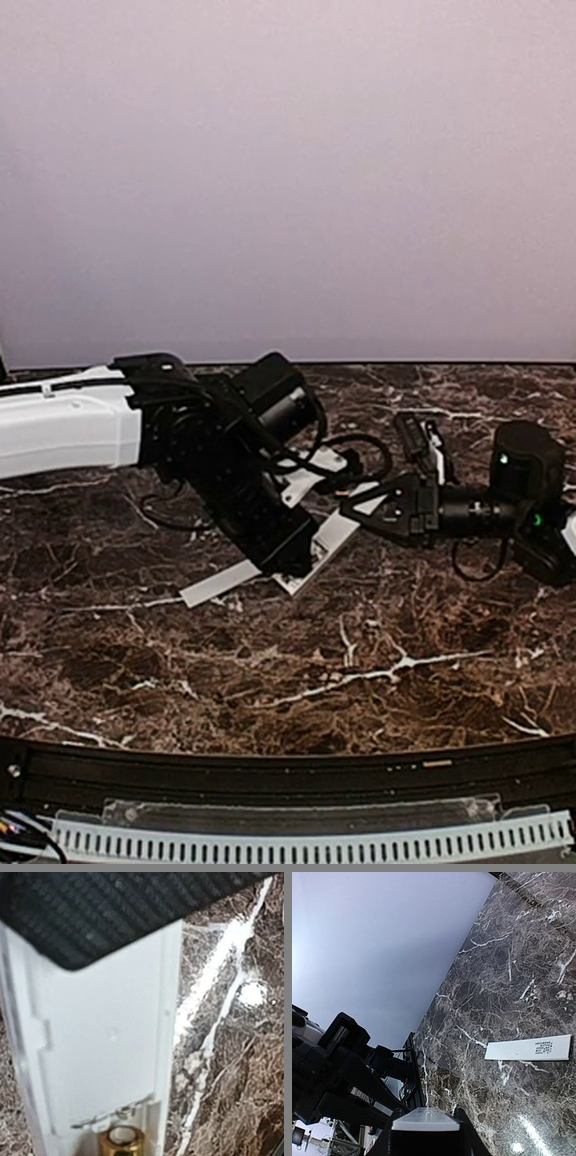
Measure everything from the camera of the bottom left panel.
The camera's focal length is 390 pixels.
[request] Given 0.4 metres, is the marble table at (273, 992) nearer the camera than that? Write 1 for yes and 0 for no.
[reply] 1
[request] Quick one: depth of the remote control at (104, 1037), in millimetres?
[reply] around 65 millimetres
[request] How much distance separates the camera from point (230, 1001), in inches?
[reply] around 9.4 inches
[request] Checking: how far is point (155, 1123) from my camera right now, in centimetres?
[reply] around 8.7 centimetres
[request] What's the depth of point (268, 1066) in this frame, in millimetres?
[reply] around 254 millimetres
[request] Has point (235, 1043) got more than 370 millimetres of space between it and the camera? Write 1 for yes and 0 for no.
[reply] 0
